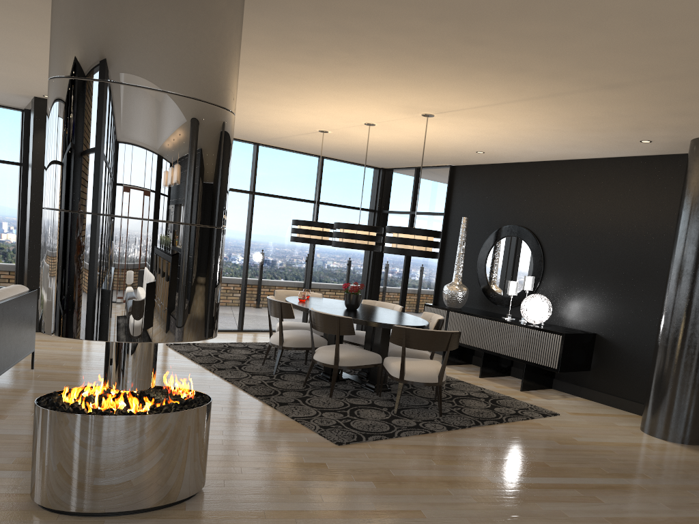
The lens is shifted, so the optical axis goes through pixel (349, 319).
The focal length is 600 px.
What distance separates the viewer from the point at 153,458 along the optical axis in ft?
10.00

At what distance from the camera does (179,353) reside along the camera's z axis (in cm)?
700

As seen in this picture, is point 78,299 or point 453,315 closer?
point 78,299

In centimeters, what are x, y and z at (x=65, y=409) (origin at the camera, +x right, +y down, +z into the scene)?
(-140, 44, 296)

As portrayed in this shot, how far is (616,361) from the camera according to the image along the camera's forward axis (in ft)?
21.8

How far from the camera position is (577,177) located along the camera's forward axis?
707 cm

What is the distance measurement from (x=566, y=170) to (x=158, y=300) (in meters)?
5.77

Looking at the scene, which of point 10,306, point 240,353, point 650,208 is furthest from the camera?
point 240,353

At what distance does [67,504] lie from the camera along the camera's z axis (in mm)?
2944

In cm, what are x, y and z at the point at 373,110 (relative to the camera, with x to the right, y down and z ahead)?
(22, -198, 568)

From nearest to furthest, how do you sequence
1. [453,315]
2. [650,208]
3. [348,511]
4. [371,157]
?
1. [348,511]
2. [650,208]
3. [453,315]
4. [371,157]

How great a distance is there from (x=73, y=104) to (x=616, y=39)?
2.82 metres

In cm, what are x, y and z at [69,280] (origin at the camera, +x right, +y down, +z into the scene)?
(-130, -18, 281)

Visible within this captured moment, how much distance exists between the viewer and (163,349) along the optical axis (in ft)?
23.3

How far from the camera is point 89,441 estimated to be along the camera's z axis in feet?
9.55

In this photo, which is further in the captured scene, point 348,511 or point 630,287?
point 630,287

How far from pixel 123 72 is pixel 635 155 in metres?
5.59

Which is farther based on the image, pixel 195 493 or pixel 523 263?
pixel 523 263

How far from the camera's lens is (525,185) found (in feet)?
25.1

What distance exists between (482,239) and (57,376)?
6290 mm

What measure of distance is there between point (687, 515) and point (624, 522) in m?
0.55

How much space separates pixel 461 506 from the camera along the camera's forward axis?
3.59 metres

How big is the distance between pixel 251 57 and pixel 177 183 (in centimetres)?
197
